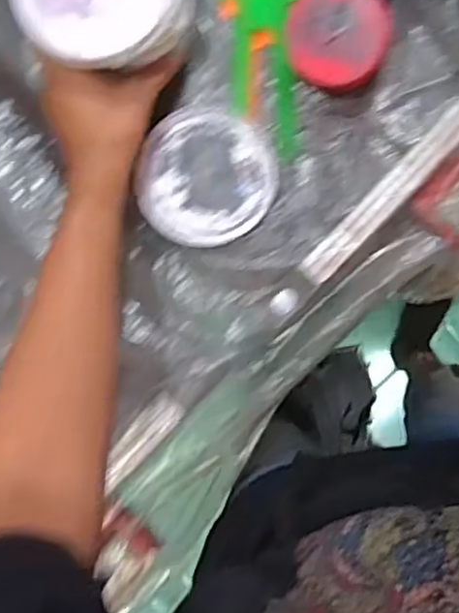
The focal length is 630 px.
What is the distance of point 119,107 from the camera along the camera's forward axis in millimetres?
525

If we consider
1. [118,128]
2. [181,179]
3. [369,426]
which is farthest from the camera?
[369,426]

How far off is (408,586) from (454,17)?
0.486 metres

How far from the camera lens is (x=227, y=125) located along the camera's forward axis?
23.44 inches

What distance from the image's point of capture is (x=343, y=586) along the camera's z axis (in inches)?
14.89

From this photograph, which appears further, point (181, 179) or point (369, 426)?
point (369, 426)

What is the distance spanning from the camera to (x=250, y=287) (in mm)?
623

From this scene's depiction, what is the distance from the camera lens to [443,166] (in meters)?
0.594

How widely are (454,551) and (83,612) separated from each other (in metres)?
0.199

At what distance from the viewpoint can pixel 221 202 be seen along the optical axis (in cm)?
61.5

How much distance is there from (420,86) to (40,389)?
0.420 m

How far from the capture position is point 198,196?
61.4 centimetres

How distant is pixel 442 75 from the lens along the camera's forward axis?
1.855 feet

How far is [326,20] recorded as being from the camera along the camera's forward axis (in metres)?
0.524

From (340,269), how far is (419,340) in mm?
856

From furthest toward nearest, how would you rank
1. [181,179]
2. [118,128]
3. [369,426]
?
[369,426]
[181,179]
[118,128]

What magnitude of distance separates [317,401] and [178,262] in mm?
925

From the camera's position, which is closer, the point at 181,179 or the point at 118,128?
the point at 118,128

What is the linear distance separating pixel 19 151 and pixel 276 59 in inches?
10.62

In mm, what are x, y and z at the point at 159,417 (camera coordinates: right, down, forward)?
(-63, 101, 662)

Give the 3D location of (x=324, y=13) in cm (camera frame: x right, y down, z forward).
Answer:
(8.4, -26.3, 52.5)

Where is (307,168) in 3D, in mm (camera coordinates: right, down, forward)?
(76, -136, 601)
